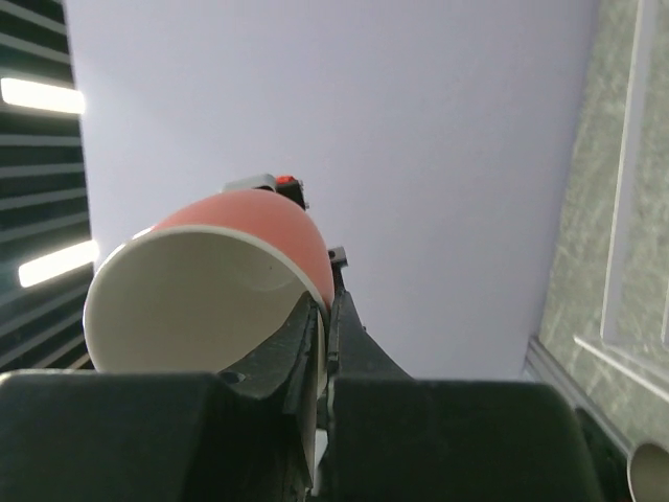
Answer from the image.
A string stretched from pixel column 101, row 147 to pixel column 557, row 342 would measure 88 cm.
Pixel column 101, row 147 lies at roughly 75 cm from the camera.
Pixel column 206, row 22 lies at roughly 69 cm from the camera.
